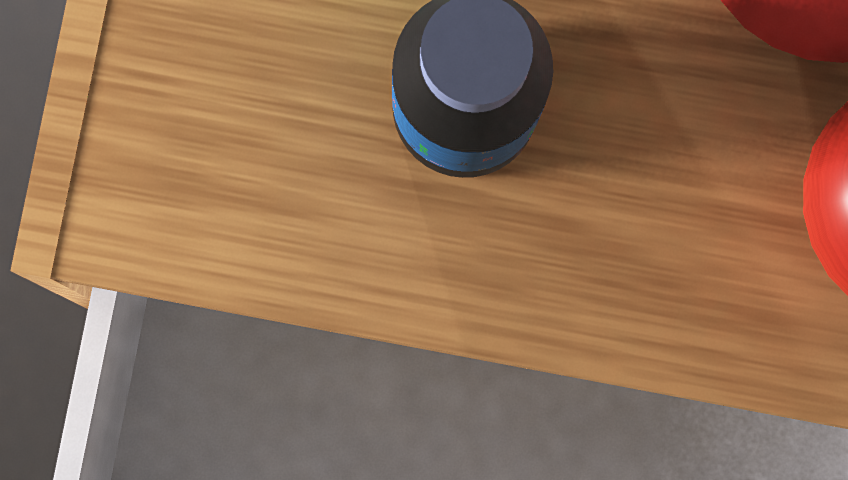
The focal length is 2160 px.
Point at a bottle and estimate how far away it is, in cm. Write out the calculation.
Pixel: (469, 84)
Edge pixels: (392, 88), (550, 88)
Apparent size = 550 - 392 = 158 px
Actual size ~ 4.4 cm
Distance from the camera = focal length * actual size / apparent size = 2160 * 4.4 / 158 = 60.2 cm
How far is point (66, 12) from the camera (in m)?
0.67
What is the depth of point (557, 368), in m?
0.66
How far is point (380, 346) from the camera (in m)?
0.77
